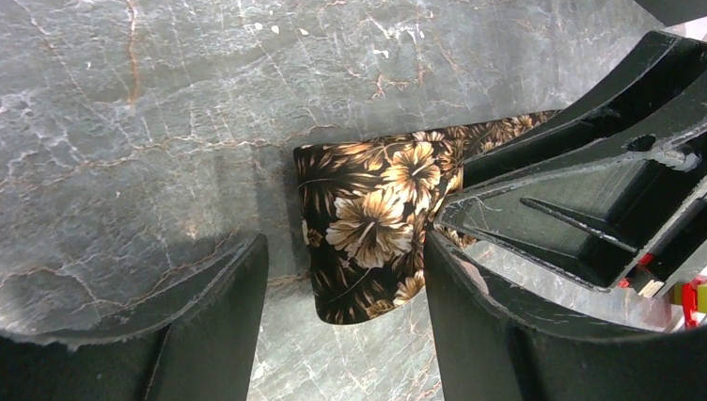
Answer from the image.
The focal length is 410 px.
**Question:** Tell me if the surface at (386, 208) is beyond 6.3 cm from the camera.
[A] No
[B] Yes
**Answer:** [B]

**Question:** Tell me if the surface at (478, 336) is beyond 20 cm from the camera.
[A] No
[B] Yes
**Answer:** [A]

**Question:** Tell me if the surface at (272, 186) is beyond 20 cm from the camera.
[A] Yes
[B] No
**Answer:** [B]

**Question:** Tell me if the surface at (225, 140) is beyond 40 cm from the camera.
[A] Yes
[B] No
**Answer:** [B]

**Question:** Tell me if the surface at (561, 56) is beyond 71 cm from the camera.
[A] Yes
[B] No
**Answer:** [B]

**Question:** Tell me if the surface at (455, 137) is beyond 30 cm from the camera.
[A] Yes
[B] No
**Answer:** [B]

